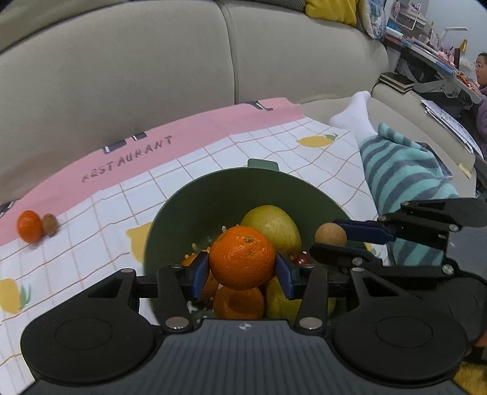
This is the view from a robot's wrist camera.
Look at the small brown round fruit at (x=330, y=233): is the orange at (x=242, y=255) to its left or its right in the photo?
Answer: left
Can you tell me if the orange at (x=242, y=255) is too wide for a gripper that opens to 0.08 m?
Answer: no
